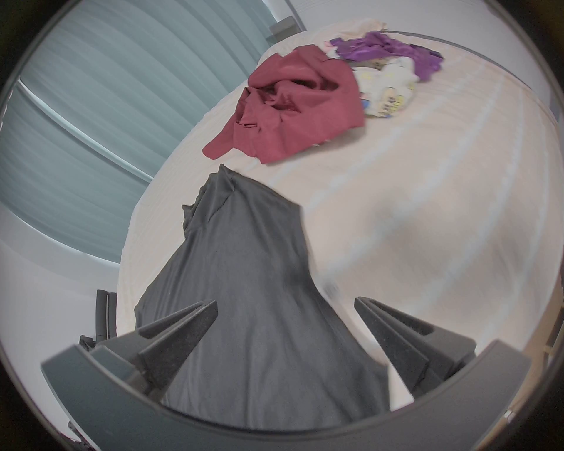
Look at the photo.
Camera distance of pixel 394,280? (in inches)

4.4 in

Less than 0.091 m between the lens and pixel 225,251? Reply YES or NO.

NO

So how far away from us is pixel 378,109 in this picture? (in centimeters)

15.3 cm

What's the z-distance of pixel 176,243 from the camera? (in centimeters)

31.6 cm

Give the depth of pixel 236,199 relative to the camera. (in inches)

9.2 in

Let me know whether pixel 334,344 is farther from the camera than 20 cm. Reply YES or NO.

NO

